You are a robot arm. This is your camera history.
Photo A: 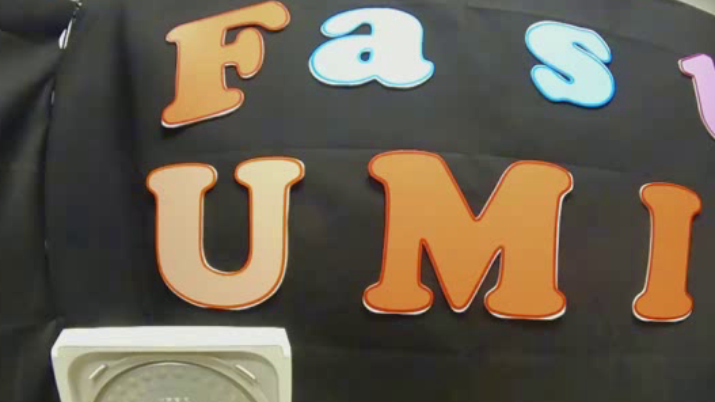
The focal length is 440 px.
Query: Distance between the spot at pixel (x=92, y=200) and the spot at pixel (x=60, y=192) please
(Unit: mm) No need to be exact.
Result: 103 millimeters
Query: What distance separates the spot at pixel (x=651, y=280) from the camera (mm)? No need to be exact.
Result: 662 millimeters
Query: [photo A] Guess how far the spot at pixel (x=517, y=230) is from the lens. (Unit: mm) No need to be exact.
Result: 707 millimeters
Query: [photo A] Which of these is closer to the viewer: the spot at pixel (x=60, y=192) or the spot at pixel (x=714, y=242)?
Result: The spot at pixel (x=714, y=242)
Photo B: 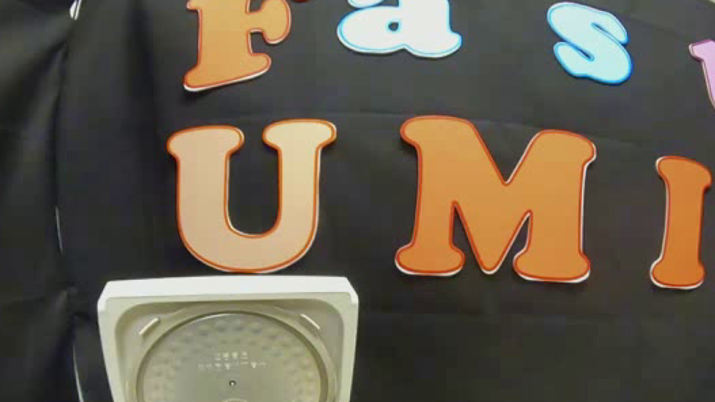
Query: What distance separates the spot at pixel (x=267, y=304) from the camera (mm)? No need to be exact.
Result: 370 millimeters
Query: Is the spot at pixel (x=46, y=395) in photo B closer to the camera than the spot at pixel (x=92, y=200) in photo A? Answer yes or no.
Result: Yes
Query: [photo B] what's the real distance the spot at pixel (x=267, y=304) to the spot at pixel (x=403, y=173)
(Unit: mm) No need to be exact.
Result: 448 millimeters
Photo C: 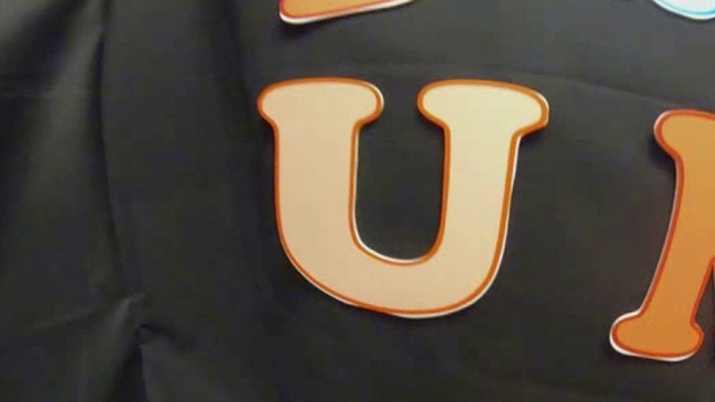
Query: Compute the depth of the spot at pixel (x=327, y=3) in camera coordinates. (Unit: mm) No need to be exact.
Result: 512 millimeters
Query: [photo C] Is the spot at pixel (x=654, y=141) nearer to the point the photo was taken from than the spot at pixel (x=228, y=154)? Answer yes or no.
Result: Yes
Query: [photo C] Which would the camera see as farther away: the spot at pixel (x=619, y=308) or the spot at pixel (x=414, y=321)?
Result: The spot at pixel (x=414, y=321)
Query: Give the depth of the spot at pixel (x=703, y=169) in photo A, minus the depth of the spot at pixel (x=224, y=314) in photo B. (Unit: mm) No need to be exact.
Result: 340 millimeters
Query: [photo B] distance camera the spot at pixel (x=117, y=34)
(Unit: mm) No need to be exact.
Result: 890 millimeters
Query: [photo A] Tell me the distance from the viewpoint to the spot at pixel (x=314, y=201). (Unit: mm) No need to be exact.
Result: 765 millimeters
